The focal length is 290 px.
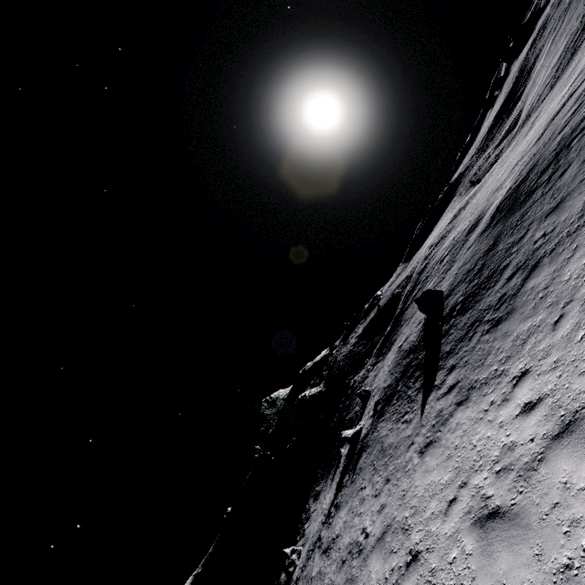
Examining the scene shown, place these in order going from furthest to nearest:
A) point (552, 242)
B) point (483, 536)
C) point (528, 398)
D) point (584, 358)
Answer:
point (552, 242) > point (528, 398) > point (584, 358) > point (483, 536)

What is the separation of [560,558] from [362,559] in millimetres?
6622

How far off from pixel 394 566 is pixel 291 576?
16997 millimetres

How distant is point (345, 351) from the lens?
1880 inches

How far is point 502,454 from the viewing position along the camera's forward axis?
16.3 ft

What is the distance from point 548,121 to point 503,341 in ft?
53.9

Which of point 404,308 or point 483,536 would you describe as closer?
point 483,536

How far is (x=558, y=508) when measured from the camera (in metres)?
3.38

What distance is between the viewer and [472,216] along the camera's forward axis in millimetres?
20594

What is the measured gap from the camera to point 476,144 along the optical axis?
183 ft

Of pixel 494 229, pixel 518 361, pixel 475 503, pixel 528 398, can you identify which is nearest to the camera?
pixel 475 503

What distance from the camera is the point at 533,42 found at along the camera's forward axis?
46.1m

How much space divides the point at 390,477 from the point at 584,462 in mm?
7154

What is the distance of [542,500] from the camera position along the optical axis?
12.0 ft

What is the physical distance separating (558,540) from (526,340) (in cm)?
458

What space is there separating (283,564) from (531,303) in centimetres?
2175

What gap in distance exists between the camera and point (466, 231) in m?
19.4

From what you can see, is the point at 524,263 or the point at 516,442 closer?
the point at 516,442

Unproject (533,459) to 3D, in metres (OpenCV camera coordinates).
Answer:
(3.48, 2.41, 4.22)

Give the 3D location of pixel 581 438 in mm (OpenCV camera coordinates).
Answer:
(3626, 1827, 3666)

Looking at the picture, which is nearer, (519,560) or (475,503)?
(519,560)

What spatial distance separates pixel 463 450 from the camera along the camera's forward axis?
6312 mm

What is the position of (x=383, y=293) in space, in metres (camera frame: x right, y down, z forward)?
(16.62, 0.25, 53.44)
